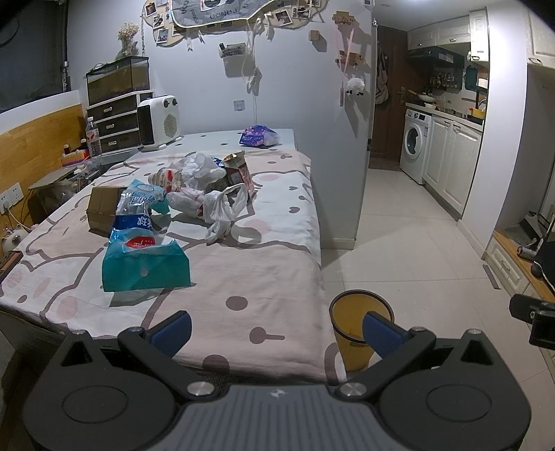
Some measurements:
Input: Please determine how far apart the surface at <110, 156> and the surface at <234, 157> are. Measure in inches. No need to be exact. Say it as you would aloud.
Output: Thirty-seven inches
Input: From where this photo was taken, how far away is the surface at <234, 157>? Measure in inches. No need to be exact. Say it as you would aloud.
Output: Nineteen inches
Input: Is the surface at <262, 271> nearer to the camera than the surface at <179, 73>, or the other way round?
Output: The surface at <262, 271>
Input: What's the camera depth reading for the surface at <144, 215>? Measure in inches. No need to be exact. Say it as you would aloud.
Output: Thirteen inches
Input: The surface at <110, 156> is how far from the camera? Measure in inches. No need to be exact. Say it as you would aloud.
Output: Forty inches
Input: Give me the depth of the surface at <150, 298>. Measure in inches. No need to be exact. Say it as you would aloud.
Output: Eleven inches
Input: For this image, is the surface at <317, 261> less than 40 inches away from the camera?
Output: Yes
